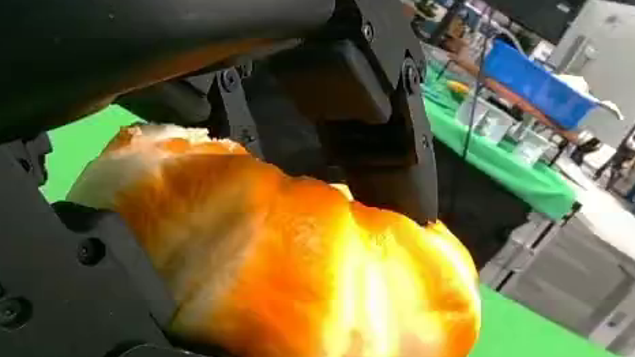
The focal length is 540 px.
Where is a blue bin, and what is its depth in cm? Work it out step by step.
Pixel: (526, 79)
Edges: (488, 55), (582, 117)
Size in pixels = √((582 - 488)² + (117 - 55)²) = 113 px
True size ≈ 22.7 cm
Depth = focal length · true size / size in pixels = 540 · 22.7 / 113 = 108.5 cm
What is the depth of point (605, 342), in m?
1.26
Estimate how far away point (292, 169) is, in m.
0.98
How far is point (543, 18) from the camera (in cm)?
231.5
